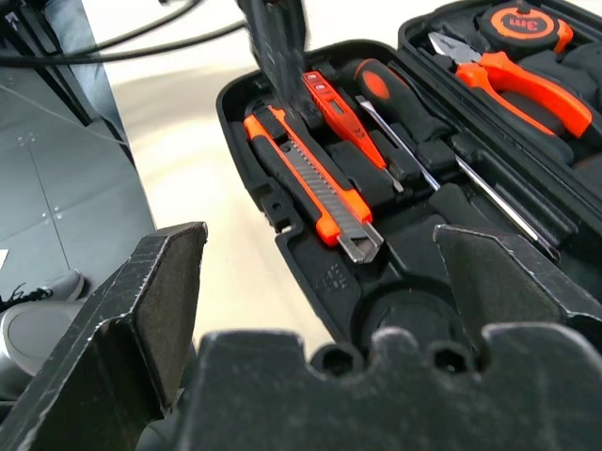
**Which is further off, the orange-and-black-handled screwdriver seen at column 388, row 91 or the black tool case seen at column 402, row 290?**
the orange-and-black-handled screwdriver

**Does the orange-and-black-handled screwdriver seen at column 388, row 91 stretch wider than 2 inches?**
no

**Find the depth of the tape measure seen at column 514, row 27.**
approximately 27.6 centimetres

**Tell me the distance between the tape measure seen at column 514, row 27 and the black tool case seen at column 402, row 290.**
approximately 23.1 centimetres

